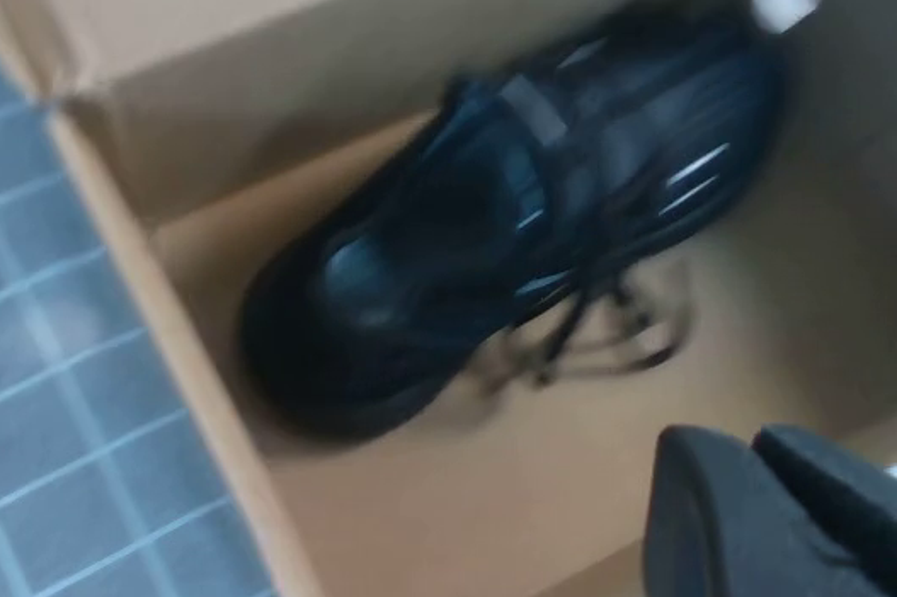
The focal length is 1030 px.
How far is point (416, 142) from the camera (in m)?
0.381
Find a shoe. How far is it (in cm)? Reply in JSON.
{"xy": [559, 170], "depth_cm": 36.9}
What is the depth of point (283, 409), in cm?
40.9
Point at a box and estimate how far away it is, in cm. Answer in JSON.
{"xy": [237, 29], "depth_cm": 33.5}
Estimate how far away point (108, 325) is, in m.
0.433
